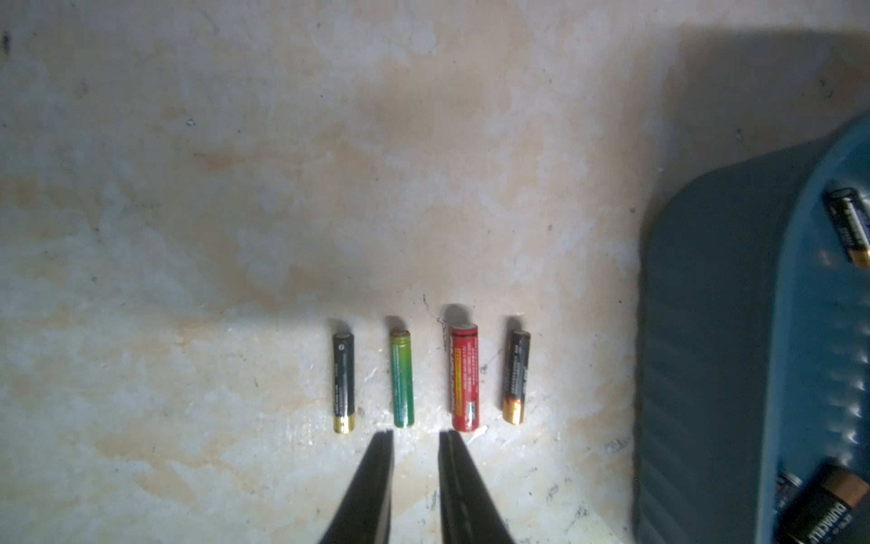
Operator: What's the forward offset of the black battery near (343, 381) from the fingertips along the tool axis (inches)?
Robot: 1.6 in ahead.
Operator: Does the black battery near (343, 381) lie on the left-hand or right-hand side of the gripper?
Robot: Pretty sure it's left.
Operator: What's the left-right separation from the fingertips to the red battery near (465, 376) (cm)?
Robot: Roughly 1.9 cm to the right for the red battery near (465, 376).
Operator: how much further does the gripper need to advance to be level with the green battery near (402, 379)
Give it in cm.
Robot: 4.4 cm more.
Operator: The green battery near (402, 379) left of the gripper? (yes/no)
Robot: Yes
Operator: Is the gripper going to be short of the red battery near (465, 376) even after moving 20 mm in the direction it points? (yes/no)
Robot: Yes
